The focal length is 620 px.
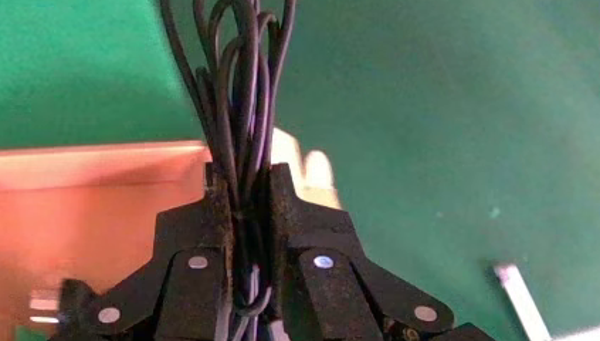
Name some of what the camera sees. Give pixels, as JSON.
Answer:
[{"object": "thin mouse cable", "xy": [233, 54]}]

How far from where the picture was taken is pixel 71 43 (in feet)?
1.63

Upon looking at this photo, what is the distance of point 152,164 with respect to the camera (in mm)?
450

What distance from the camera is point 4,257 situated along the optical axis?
388mm

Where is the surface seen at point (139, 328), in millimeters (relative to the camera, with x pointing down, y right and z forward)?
(26, -26, 98)

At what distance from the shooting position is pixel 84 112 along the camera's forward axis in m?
0.47

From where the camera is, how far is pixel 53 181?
421mm

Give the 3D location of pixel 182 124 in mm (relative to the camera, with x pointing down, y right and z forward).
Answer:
(-39, -102, 520)

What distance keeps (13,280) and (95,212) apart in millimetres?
79

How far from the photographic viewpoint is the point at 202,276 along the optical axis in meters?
0.11

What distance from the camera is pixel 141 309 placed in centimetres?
10.1

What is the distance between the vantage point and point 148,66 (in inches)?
20.85
